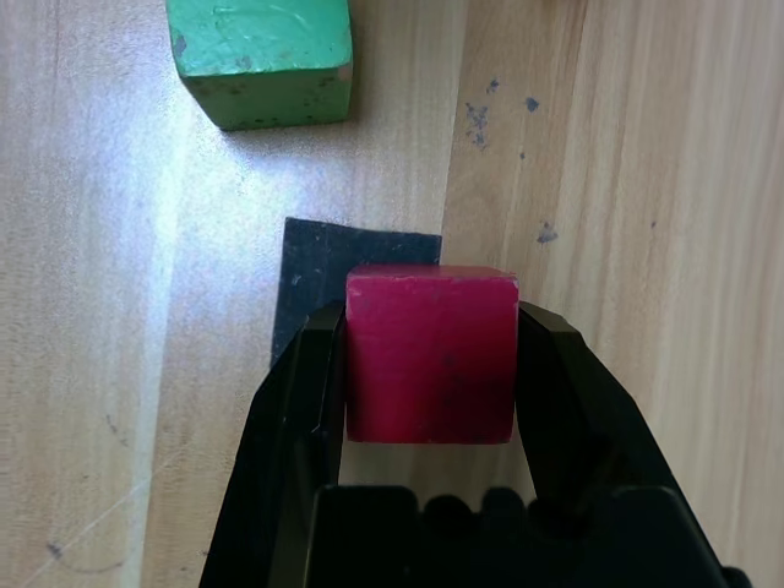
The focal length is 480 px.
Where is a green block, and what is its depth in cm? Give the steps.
Position in the image: (262, 64)
Edges: (177, 64), (350, 64)
Span in pixels = 350 - 177 = 173 px
Actual span ≈ 3.9 cm
Depth = focal length * actual span / span in pixels = 480 * 3.9 / 173 = 10.8 cm
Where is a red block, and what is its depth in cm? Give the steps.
Position in the image: (431, 327)
Edges: (348, 354), (516, 354)
Span in pixels = 516 - 348 = 168 px
Actual span ≈ 3.9 cm
Depth = focal length * actual span / span in pixels = 480 * 3.9 / 168 = 11.1 cm
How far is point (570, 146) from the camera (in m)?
0.157
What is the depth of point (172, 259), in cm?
14.7
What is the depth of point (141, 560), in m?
0.148
